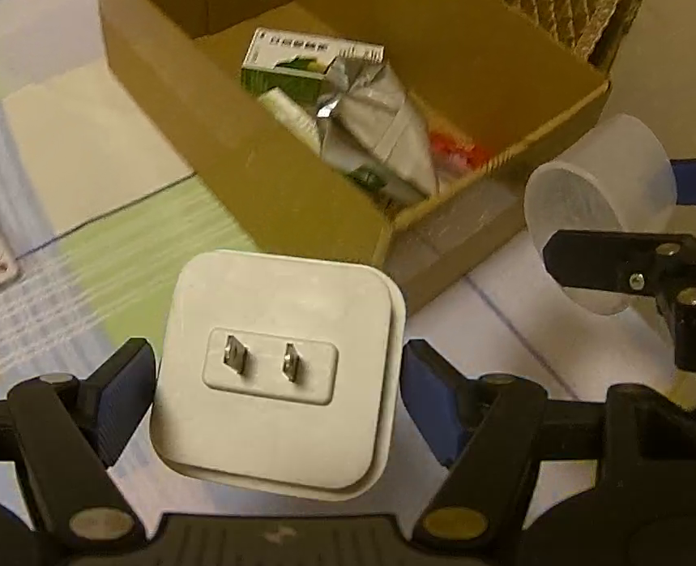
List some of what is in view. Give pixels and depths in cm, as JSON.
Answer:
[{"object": "white plug adapter", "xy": [280, 375], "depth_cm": 12.2}, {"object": "green carton", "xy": [283, 66], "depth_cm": 46.5}]

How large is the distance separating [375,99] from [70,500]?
1.005 feet

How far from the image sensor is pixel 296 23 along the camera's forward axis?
0.54 metres

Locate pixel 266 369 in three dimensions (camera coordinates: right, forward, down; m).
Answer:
(-0.016, 0.122, 0.018)

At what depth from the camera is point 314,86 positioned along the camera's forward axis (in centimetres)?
46.0

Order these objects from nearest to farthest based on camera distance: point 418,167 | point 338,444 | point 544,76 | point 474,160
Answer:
1. point 338,444
2. point 418,167
3. point 544,76
4. point 474,160

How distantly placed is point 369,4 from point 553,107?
189 mm

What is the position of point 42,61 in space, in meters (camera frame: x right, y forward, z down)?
(-0.279, 0.477, -0.200)

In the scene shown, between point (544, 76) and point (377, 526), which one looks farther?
point (544, 76)

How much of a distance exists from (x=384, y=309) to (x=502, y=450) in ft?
0.16

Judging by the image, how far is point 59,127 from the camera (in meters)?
0.44

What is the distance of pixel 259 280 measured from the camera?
0.424 ft

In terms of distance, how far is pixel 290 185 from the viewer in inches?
12.62

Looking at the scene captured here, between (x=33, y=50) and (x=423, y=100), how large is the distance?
368mm

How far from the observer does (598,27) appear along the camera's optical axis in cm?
71.9

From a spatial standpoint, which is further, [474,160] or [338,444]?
[474,160]

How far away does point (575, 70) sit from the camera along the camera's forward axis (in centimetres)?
38.0

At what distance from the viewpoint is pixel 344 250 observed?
0.31 metres
